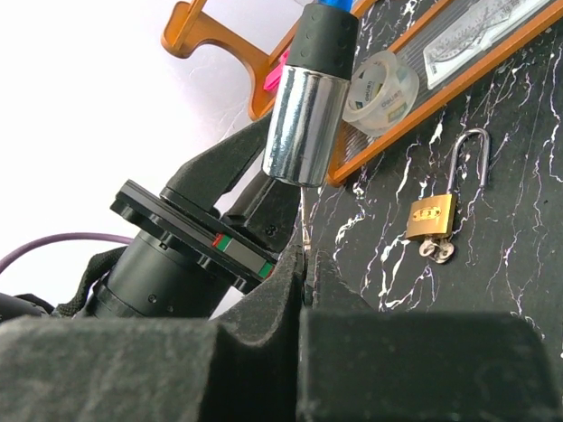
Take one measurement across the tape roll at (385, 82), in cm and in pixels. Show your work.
Actual size ≈ 10.3 cm
Opposite edges: (353, 125), (405, 65)
Size in the image = √((405 − 353)² + (125 − 65)²) = 79 px
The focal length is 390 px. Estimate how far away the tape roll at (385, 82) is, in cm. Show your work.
Distance = focal length × actual size / size in the image = 390 × 10.3 / 79 = 50.8 cm
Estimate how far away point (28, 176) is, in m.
0.603
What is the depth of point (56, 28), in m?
0.627
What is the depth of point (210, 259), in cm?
17.7
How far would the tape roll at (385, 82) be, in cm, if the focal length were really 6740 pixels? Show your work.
Distance = focal length × actual size / size in the image = 6740 × 10.3 / 79 = 878.8 cm
